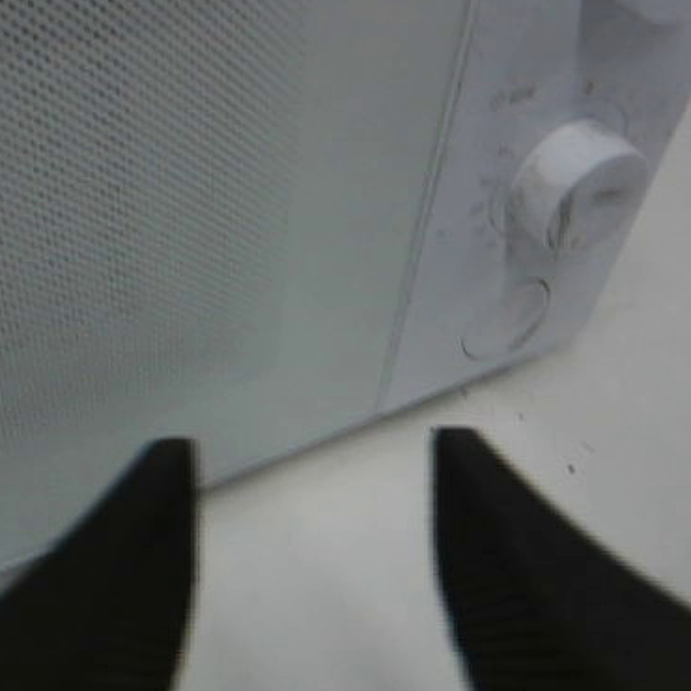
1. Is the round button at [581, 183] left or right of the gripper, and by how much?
Approximately 7.0 centimeters right.
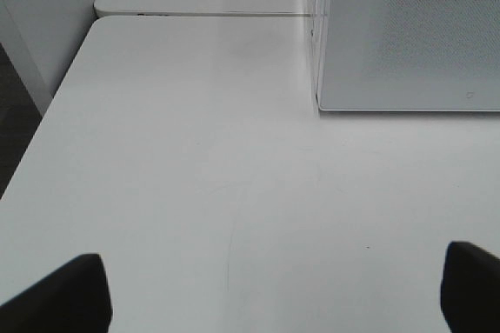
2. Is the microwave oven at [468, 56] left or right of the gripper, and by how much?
Approximately 21.5 centimeters right.
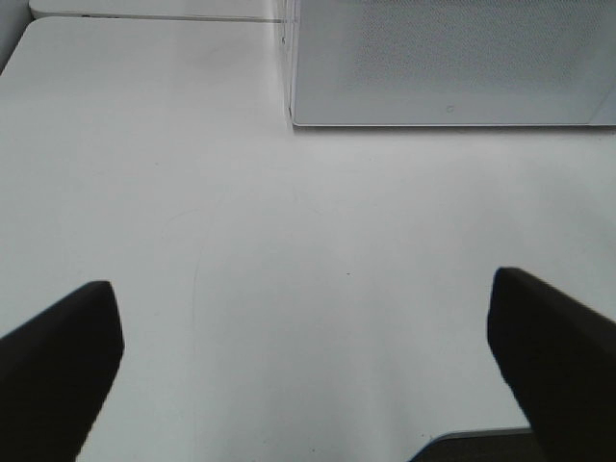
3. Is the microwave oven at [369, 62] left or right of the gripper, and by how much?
Approximately 6.8 centimeters right.
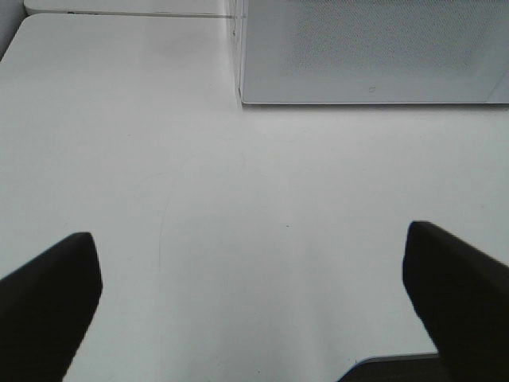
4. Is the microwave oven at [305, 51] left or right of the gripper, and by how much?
Approximately 6.8 centimeters right.
